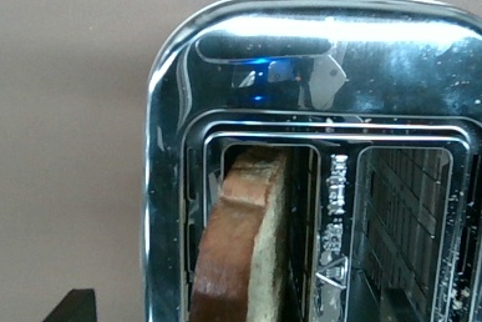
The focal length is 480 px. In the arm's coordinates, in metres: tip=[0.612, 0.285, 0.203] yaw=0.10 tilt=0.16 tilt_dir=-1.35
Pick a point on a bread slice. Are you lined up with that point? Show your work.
Bread slice: at (239, 270)
Where the gripper would land: (240, 299)
Error right in the image ≈ 0.002 m
Error up in the image ≈ 0.017 m
Image right, in the arm's axes = (cos(yaw), sin(yaw)) = (cos(0.10), sin(0.10)) = (0.995, 0.100)
Image up, in the arm's axes = (-sin(yaw), cos(yaw)) = (-0.100, 0.995)
Move = error right × image right + error up × image up = 0.002 × (0.995, 0.100) + 0.017 × (-0.100, 0.995) = (0.000, 0.017) m
New position = tip + move = (0.612, 0.285) + (0.000, 0.017) = (0.612, 0.302) m
Distance to move = √(0.000² + 0.017²) = 0.017 m
Lined up (within 0.02 m)? 0.017 < 0.02, so yes
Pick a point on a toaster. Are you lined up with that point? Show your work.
Toaster: at (392, 97)
Where the gripper would land: (240, 299)
Error right in the image ≈ 0.058 m
Error up in the image ≈ 0.063 m
Image right, in the arm's axes = (cos(yaw), sin(yaw)) = (cos(0.10), sin(0.10)) = (0.995, 0.100)
Image up, in the arm's axes = (-sin(yaw), cos(yaw)) = (-0.100, 0.995)
Move = error right × image right + error up × image up = 0.058 × (0.995, 0.100) + 0.063 × (-0.100, 0.995) = (0.051, 0.068) m
New position = tip + move = (0.612, 0.285) + (0.051, 0.068) = (0.663, 0.353) m
Distance to move = √(0.051² + 0.068²) = 0.085 m
Lined up (within 0.02 m)? 0.085 ≥ 0.02, so no
